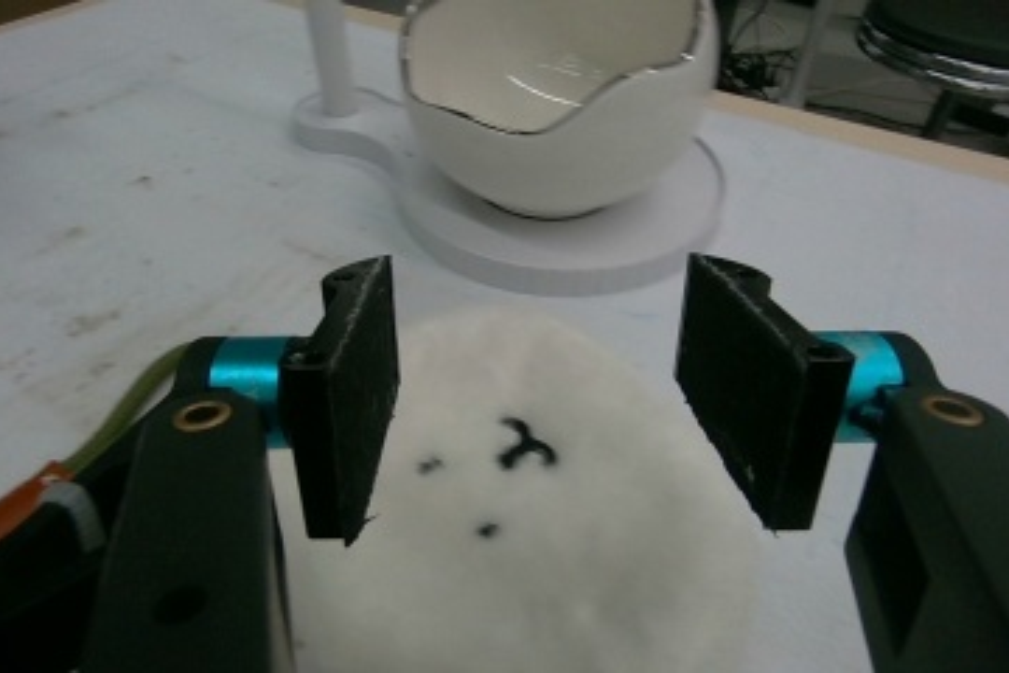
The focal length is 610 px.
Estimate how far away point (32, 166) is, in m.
0.351
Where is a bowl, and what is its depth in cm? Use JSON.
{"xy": [559, 88], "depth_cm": 30.4}
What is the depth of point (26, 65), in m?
0.456
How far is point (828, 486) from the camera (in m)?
0.200
